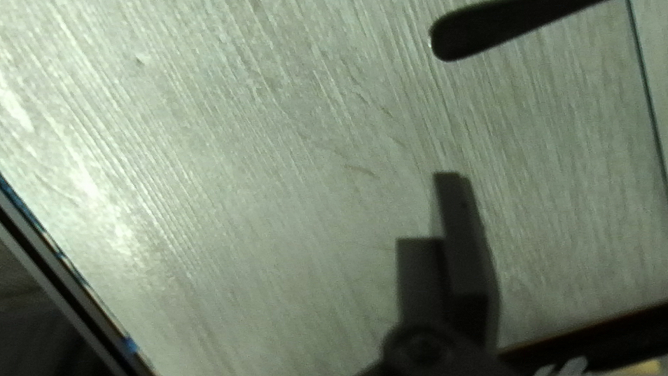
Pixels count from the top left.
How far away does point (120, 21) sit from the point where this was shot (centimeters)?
about 34 centimeters

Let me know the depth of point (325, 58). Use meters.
about 0.35 meters

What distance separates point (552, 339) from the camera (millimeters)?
about 443 millimeters

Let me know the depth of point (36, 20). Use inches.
about 13 inches

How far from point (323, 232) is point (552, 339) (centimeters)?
about 16 centimeters

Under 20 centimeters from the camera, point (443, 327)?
yes

